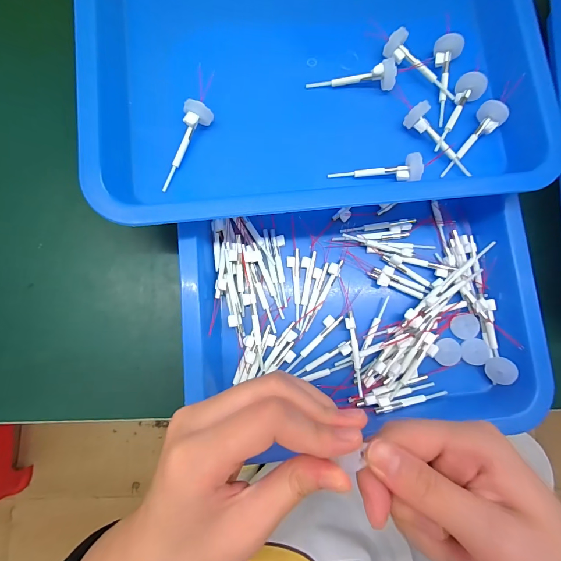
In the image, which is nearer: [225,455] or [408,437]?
[225,455]

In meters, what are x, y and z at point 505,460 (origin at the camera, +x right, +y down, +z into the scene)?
(0.099, 0.079, 0.143)

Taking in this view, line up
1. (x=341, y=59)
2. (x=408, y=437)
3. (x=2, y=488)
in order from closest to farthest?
(x=408, y=437), (x=341, y=59), (x=2, y=488)

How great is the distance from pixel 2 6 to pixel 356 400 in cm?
55.3

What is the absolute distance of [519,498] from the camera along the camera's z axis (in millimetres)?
136

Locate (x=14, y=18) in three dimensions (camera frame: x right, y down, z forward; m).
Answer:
(-0.307, -0.303, 0.377)

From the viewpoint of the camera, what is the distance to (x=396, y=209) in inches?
10.77

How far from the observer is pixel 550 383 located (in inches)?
9.24

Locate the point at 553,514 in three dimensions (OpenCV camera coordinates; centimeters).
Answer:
(11.1, 9.5, 13.2)

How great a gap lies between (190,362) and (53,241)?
0.52 metres

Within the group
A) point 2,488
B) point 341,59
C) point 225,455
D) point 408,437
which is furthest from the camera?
point 2,488

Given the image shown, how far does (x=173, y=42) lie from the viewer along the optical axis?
257 millimetres

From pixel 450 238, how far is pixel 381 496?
8.23 inches

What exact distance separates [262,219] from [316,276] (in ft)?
0.21

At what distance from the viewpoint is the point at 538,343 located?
0.24 metres

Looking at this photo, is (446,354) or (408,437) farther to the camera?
(446,354)

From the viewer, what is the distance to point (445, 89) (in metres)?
0.26

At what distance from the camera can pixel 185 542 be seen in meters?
0.14

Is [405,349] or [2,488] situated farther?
[2,488]

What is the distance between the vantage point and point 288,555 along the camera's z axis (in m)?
0.34

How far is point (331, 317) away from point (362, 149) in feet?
0.45

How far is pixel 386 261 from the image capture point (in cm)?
26.8

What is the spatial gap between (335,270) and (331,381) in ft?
0.29
